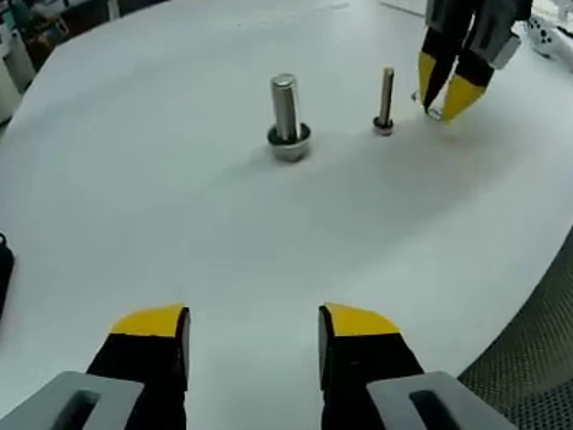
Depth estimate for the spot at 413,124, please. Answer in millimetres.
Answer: 269 mm.
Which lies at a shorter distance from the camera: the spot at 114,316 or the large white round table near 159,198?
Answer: The spot at 114,316.
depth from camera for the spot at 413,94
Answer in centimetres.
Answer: 30.1 cm.
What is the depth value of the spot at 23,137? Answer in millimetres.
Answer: 336 mm.
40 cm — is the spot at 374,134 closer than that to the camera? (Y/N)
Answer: Y.
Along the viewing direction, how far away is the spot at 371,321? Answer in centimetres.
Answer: 9.7 cm.
